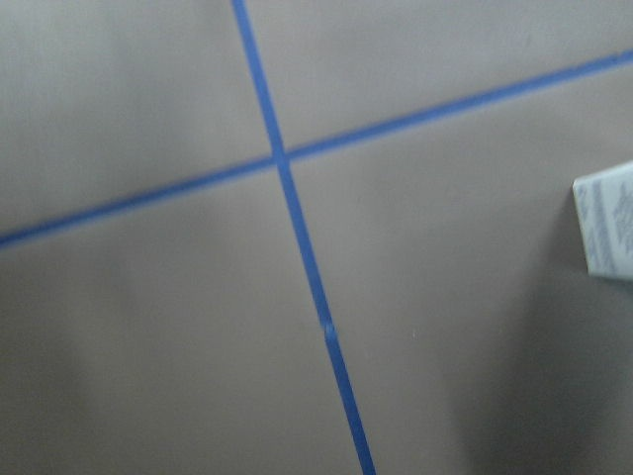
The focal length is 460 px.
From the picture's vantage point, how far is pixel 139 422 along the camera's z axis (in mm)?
359

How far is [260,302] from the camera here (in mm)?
356

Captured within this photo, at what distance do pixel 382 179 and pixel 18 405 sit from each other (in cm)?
33.6

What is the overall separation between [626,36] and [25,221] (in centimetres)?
48.5

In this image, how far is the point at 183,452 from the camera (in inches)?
14.09

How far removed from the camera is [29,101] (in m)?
0.360

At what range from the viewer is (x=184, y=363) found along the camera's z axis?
358mm

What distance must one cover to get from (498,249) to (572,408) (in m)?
0.133

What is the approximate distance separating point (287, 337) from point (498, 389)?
16.6 cm

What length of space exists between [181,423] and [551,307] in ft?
0.978

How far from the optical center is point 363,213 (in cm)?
35.4

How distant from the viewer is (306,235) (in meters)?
0.355

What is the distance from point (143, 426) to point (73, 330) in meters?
0.093

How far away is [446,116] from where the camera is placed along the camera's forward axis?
0.352 m

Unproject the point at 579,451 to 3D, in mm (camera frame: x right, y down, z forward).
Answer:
(200, 161, 349)

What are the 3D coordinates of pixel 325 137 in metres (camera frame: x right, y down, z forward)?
(0.007, -0.079, 0.354)

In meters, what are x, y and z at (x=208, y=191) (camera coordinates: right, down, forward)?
(-0.084, -0.038, 0.357)

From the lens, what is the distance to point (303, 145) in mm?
355
